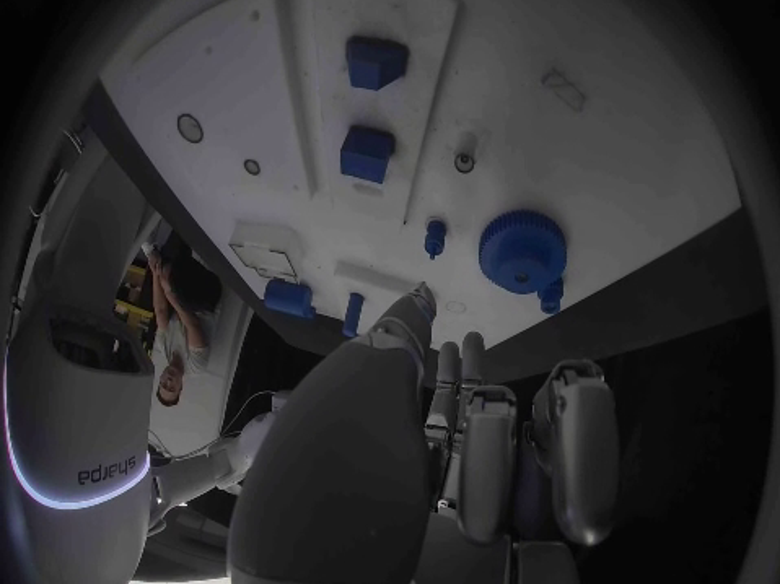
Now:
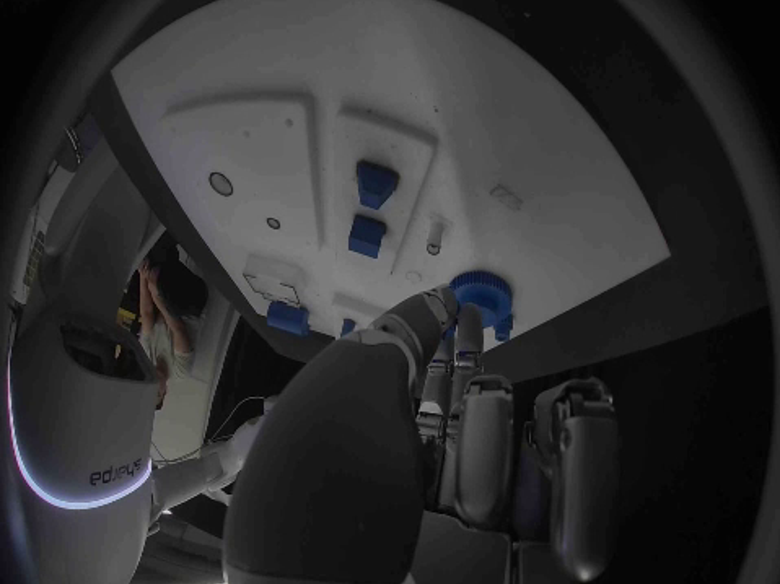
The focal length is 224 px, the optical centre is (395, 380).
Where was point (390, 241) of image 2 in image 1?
[400, 165]
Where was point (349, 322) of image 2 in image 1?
[356, 298]
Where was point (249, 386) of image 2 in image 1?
[265, 380]
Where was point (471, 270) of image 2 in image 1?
[514, 210]
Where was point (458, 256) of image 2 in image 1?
[496, 186]
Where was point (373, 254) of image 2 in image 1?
[378, 180]
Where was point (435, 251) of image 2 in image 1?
[467, 167]
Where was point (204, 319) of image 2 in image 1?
[218, 314]
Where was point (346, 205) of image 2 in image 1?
[336, 115]
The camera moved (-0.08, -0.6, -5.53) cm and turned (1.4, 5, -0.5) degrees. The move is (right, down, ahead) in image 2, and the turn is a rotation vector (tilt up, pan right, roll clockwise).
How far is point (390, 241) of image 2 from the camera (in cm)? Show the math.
Same point in image 1: (400, 165)
Lens distortion: too large to triangulate
Depth ≈ 15.5 cm
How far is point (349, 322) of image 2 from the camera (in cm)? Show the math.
Same point in image 1: (356, 298)
Lens distortion: too large to triangulate
Depth ≈ 28.5 cm
